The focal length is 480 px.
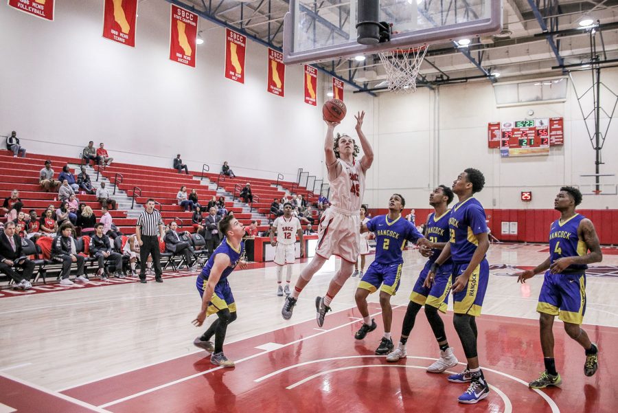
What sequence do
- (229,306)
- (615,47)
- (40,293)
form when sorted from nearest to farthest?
(229,306) → (40,293) → (615,47)

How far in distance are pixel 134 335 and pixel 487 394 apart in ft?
13.4

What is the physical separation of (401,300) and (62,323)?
5.44m

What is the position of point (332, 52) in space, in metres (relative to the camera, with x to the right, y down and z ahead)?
(0.31, -2.04, 6.32)

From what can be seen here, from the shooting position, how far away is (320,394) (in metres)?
3.85

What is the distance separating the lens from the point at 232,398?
12.3ft

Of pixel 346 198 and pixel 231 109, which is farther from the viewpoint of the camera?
pixel 231 109

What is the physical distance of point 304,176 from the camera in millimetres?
26562

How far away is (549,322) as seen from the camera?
4.10 meters

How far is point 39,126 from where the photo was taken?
15531 mm

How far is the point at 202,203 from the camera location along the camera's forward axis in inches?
717

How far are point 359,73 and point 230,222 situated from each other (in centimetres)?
2299

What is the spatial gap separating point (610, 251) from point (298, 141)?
15.6m

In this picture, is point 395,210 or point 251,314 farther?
point 251,314

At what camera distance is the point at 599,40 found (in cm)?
2189

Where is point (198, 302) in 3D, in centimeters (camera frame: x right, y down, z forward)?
(-190, 163, 814)

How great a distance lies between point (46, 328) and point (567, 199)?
6147 mm

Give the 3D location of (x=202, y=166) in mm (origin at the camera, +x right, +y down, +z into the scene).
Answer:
(-4705, -1755, 20969)

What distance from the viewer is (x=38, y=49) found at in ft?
50.8

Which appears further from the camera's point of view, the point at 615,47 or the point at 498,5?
the point at 615,47

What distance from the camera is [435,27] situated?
19.3ft

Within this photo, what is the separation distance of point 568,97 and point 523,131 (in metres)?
2.55

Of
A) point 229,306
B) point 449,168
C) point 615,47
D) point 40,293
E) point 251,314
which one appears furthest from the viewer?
point 449,168
